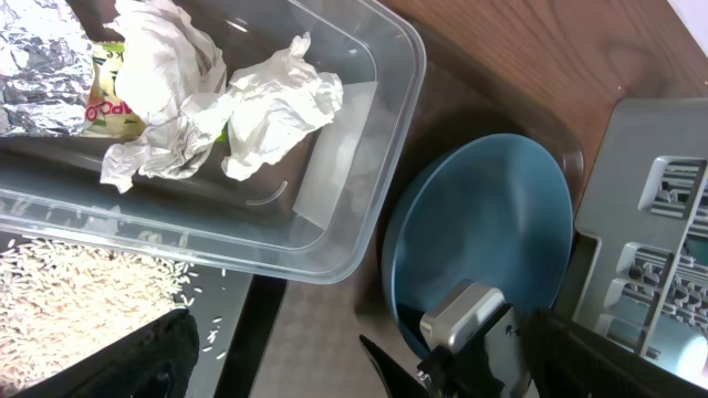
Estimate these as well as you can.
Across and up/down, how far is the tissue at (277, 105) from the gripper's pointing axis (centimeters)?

Left by 4.0 centimeters, up by 3.5 centimeters

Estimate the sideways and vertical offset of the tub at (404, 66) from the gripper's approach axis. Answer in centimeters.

Right by 2.5 centimeters, up by 5.3 centimeters

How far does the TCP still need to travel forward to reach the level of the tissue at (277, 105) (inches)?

4.5 inches

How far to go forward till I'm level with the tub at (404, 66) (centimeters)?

12.1 centimeters

